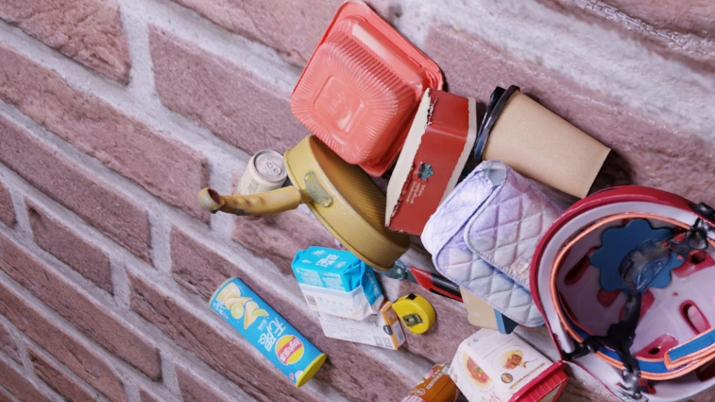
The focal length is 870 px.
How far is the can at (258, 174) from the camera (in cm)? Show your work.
Edges: (238, 182), (287, 182)
True span parallel to the image plane: about 7.4 cm
Span in pixels = 287 - 238 = 49 px
Distance from the camera = focal length * true span / span in pixels = 870 * 7.4 / 49 = 131.4 cm
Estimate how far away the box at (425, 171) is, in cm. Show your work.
Edges: (457, 95), (402, 233)
True span parallel to the image plane: about 17.3 cm
Span in pixels = sqrt((457 - 402)^2 + (233 - 95)^2) = 149 px
Distance from the camera = focal length * true span / span in pixels = 870 * 17.3 / 149 = 101.0 cm
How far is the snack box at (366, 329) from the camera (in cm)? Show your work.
Edges: (325, 335), (398, 320)
True span parallel to the image plane: about 11.5 cm
Span in pixels = sqrt((398 - 325)^2 + (335 - 320)^2) = 75 px
Distance from the camera = focal length * true span / span in pixels = 870 * 11.5 / 75 = 133.4 cm
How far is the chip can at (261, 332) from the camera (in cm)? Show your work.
Edges: (217, 287), (315, 374)
True span parallel to the image plane: about 22.1 cm
Span in pixels = sqrt((315 - 217)^2 + (374 - 287)^2) = 131 px
Distance from the camera = focal length * true span / span in pixels = 870 * 22.1 / 131 = 146.8 cm
